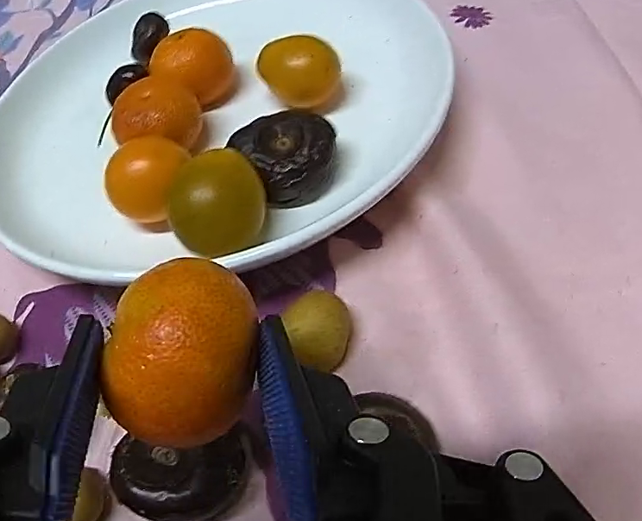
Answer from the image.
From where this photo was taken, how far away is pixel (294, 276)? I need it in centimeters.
21.0

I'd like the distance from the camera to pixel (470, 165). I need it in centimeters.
22.7

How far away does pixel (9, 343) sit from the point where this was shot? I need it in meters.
0.194

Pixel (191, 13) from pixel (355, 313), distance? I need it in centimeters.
24.5

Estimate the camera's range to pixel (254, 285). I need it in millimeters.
211

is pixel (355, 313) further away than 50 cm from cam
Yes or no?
no

